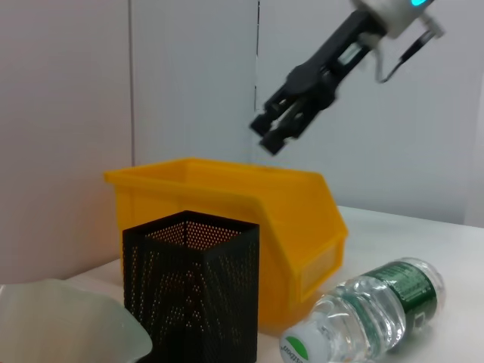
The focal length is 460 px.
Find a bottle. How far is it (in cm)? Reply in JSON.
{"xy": [370, 311], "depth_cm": 34.8}
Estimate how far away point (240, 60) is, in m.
0.831
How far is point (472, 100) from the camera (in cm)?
75.1
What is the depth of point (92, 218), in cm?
52.6
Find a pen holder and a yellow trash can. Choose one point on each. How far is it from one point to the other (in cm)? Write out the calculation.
Pen holder: pixel (190, 262), depth ~ 28.6 cm
Yellow trash can: pixel (291, 203), depth ~ 50.2 cm
Offset across the image ~ 9.2 cm
Depth offset = 50.2 - 28.6 = 21.6 cm
Distance = sqrt(offset across the image**2 + depth offset**2) = sqrt(9.2**2 + 21.6**2) = 23.5 cm
